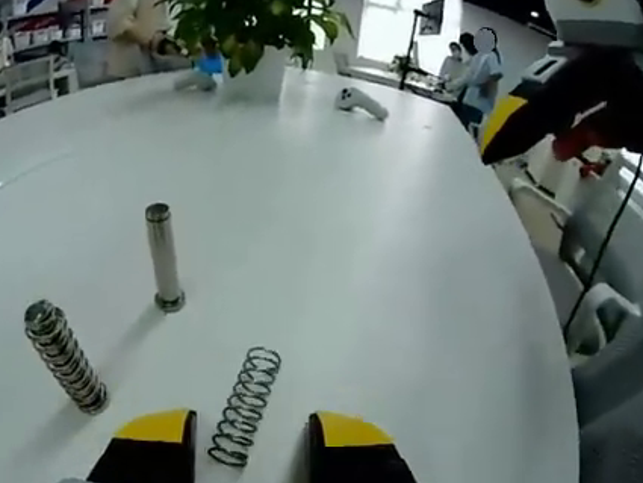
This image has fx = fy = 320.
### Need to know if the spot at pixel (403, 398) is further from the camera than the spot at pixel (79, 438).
Yes.

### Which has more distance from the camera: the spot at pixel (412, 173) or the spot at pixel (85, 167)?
spot at pixel (412, 173)

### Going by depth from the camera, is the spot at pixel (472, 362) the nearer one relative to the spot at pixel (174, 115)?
Yes.

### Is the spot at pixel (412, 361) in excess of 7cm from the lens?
Yes.

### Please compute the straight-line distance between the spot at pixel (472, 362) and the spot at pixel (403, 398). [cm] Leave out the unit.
5.5

